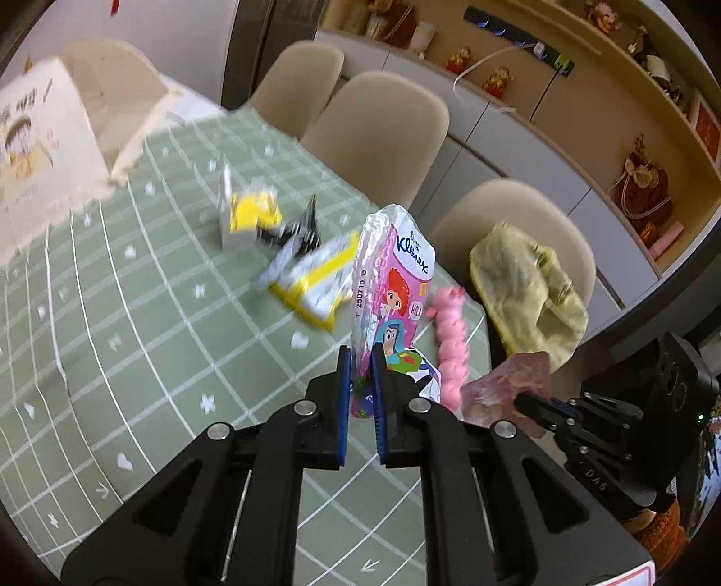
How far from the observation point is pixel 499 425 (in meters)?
0.067

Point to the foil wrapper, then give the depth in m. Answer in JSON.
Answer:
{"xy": [509, 388], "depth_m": 0.171}

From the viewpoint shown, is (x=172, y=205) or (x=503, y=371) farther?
(x=172, y=205)

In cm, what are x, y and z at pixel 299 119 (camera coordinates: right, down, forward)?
(-24.2, -69.1, 97.6)

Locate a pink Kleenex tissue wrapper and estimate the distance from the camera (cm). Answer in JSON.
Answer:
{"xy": [396, 289], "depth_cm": 14.1}

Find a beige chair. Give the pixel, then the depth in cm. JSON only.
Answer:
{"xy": [509, 217], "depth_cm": 42.2}

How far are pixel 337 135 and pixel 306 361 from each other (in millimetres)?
821

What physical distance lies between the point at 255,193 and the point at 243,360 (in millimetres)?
184

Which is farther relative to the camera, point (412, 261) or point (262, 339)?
point (262, 339)

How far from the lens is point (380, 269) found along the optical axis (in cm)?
13.0

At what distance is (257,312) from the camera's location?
0.792 feet

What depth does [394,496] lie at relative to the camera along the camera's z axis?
18.3 cm

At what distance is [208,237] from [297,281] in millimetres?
120

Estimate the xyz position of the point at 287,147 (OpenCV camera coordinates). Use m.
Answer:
(-0.119, -0.237, 0.418)

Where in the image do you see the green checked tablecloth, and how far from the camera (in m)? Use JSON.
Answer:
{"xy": [134, 316], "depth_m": 0.192}

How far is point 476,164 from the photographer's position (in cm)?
80.5

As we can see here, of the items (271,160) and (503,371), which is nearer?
(503,371)

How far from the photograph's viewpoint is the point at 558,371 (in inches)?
55.37

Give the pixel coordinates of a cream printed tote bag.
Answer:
(40, 149)

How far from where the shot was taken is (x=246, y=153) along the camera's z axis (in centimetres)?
37.5

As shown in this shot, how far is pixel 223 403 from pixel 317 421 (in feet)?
0.505

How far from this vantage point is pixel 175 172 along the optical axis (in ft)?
1.003
